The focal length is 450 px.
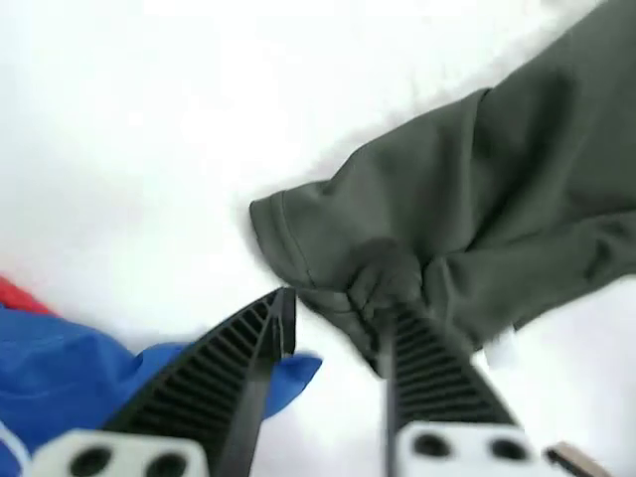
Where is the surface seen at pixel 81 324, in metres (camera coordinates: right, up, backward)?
(-0.124, -0.050, -0.249)

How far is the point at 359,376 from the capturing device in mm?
251

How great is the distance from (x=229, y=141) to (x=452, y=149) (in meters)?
0.103

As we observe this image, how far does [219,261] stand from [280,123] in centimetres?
7.6

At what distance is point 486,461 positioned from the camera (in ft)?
0.231

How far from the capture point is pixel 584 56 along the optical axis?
0.188m

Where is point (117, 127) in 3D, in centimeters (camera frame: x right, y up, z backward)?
(-8.9, 4.9, -21.3)

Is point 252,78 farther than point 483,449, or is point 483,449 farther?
point 252,78

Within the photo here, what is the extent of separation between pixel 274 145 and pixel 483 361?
157 millimetres

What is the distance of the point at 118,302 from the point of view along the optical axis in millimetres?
242

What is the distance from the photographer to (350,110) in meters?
0.208

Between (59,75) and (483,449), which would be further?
(59,75)

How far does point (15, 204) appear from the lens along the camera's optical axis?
0.229 m

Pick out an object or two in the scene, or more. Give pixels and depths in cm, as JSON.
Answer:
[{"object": "bunched garment", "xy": [70, 378], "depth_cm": 23.2}]

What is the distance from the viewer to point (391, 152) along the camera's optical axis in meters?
0.212

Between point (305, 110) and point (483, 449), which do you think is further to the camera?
point (305, 110)

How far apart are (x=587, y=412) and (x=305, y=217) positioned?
191 millimetres

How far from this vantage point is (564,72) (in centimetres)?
19.0
